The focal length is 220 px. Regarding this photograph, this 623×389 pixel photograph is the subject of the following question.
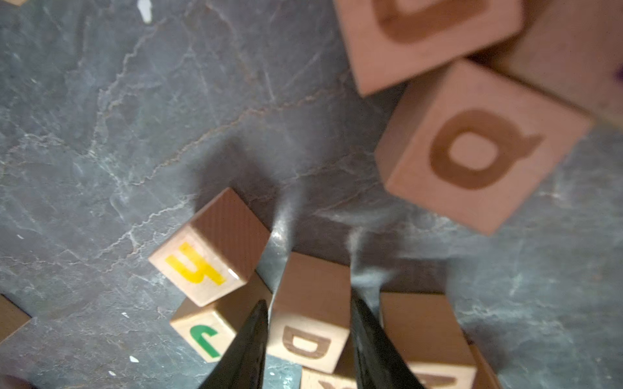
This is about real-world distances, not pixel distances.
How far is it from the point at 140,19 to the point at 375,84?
8.6 centimetres

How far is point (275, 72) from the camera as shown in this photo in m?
0.08

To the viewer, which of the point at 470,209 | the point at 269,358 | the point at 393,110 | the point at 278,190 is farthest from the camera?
the point at 269,358

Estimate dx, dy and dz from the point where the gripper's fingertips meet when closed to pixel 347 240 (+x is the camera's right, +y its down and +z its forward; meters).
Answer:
(0.017, -0.030, 0.004)

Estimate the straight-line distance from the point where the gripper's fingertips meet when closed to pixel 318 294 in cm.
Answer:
1.3

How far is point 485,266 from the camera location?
92mm

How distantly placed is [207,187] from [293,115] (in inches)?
2.03

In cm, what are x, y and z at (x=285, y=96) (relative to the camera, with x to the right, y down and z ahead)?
(-0.8, -3.1, 7.9)

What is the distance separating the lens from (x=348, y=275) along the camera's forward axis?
0.321ft

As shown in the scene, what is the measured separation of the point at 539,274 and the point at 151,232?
18.4 centimetres

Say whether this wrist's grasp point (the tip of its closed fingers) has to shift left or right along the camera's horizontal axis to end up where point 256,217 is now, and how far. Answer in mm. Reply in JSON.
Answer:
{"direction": "left", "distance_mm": 24}

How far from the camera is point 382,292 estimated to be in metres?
0.11

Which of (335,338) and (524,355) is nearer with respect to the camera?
(335,338)

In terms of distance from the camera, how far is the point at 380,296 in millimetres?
106

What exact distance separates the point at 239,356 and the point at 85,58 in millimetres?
118

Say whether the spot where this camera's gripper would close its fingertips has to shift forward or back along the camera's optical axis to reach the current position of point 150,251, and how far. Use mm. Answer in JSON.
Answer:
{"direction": "forward", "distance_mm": 30}

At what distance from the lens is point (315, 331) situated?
0.269 feet

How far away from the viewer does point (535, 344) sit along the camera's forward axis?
0.10 metres

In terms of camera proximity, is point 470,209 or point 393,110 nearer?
point 470,209

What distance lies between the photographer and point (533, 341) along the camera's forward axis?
10.4cm

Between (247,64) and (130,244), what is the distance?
118 millimetres

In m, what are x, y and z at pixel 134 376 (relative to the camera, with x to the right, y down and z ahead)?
(-0.158, 0.158, 0.199)

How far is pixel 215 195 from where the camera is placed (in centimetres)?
10.1

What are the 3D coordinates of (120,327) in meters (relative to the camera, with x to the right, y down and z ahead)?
(-0.144, 0.099, 0.167)

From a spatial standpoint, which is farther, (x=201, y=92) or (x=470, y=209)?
(x=201, y=92)

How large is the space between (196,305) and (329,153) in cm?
8.5

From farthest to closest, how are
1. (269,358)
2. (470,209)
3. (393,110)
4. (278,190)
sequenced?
(269,358), (278,190), (393,110), (470,209)
